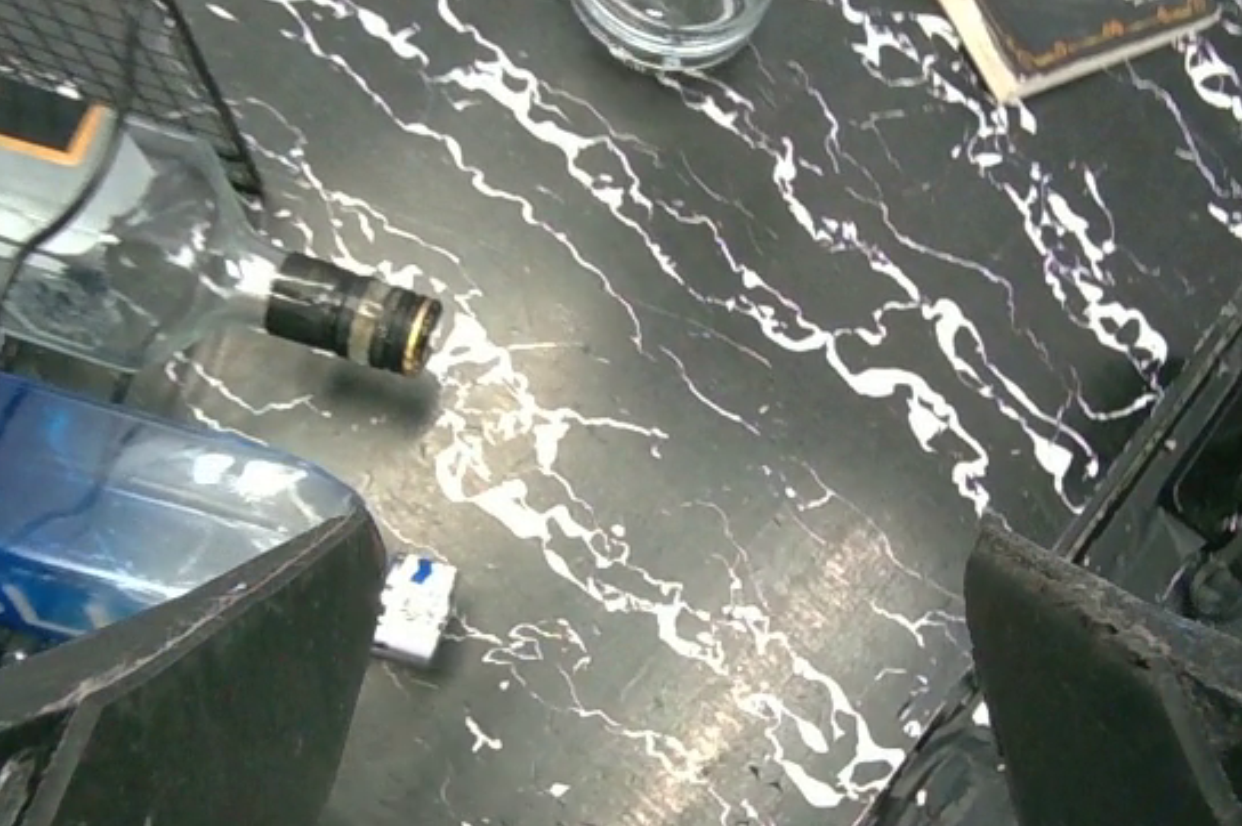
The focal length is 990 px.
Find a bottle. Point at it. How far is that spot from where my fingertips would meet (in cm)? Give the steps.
Where the fingertips would meet: pixel (664, 538), depth ≈ 14.9 cm
Bottle: pixel (156, 272), depth ≈ 30.8 cm
Ahead = object depth − fingertip depth = 30.8 − 14.9 = 15.9 cm
Right of the fingertips ≈ -16.2 cm
Down from the fingertips ≈ -6.4 cm
Total distance = √(ahead² + right² + down²) = √(15.9² + (-16.2)² + (-6.4)²) = 23.6 cm
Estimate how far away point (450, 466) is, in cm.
38.2
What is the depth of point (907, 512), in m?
0.417
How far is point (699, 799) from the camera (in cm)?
37.3
